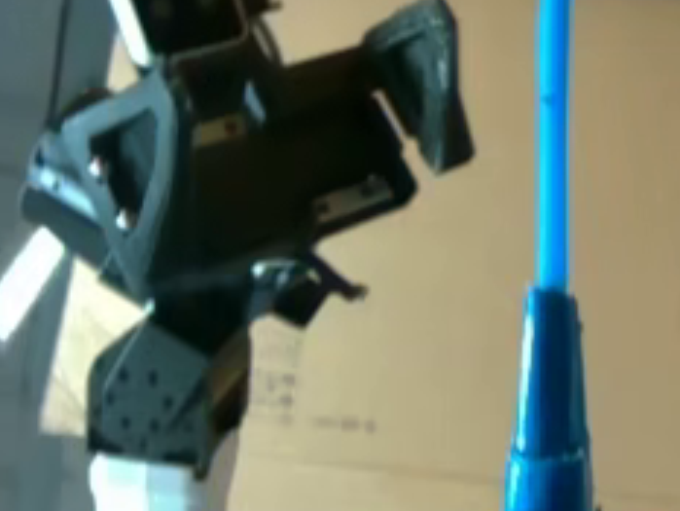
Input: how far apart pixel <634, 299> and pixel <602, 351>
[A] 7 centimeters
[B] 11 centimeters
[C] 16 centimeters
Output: [A] 7 centimeters
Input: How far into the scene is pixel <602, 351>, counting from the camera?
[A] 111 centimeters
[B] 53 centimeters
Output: [A] 111 centimeters
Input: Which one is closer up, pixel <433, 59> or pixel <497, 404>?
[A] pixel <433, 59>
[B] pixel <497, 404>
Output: [A] pixel <433, 59>
